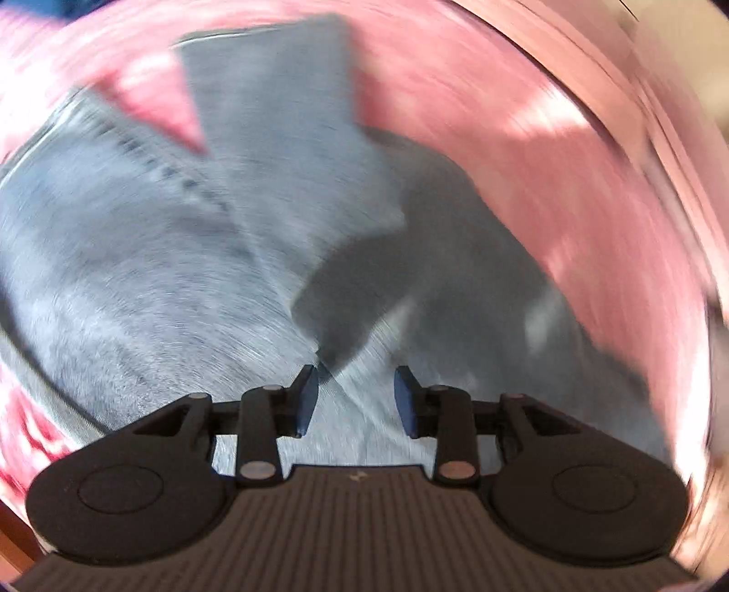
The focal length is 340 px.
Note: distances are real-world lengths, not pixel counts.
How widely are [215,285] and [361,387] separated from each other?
9.8 centimetres

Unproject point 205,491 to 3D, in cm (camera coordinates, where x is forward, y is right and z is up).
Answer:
(5.1, -2.8, -3.7)

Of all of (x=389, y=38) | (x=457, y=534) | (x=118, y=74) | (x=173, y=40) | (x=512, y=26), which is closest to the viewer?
(x=457, y=534)

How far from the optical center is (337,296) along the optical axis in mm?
192

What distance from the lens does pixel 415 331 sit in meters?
0.20

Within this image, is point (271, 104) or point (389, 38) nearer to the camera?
point (271, 104)

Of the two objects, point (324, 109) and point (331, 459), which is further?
point (324, 109)

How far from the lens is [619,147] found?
0.45 m

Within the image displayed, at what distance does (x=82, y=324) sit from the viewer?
135 millimetres

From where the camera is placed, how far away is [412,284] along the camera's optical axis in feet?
0.69

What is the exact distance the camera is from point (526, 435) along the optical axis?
0.227 ft

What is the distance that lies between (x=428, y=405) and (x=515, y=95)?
0.41 metres

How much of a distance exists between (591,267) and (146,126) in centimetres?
43.6

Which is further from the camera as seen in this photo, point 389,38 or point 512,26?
point 512,26

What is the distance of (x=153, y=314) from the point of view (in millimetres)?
153

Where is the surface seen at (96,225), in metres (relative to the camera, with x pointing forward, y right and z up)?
(0.148, -0.147, 0.038)

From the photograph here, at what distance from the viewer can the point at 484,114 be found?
0.989 ft

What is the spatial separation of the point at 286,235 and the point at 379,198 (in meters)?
0.07

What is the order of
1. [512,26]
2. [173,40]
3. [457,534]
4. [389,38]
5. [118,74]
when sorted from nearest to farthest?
[457,534], [118,74], [173,40], [389,38], [512,26]

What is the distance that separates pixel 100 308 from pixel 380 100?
0.26 metres

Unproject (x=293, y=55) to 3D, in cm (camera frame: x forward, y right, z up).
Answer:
(23.3, -5.4, 20.1)

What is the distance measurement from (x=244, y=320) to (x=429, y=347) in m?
0.11

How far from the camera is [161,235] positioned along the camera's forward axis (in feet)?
0.54
